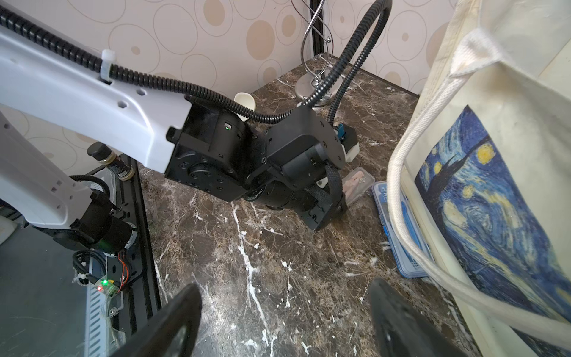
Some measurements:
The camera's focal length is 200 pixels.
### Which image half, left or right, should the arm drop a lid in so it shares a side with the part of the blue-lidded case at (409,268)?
right

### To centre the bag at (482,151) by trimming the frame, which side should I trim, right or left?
left

